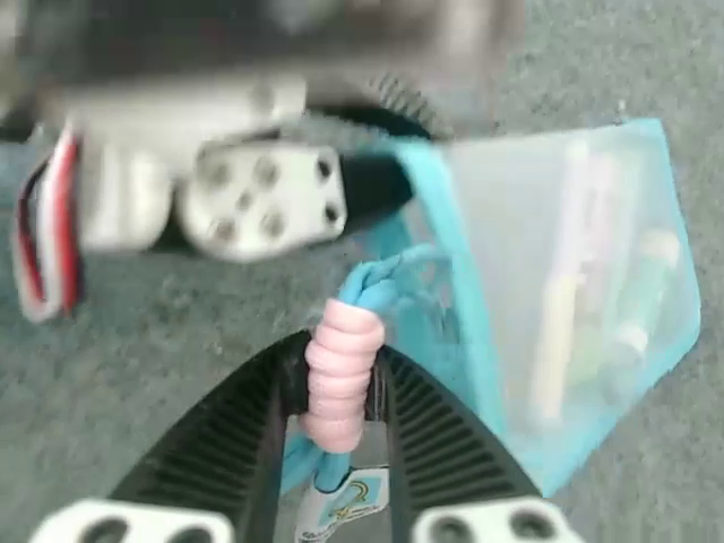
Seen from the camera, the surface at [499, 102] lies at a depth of 27.6 cm.
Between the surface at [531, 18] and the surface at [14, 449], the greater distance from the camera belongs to the surface at [531, 18].
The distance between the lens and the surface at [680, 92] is 31.7 cm.
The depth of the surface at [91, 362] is 20.5 cm.
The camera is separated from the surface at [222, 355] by 21.9 cm.
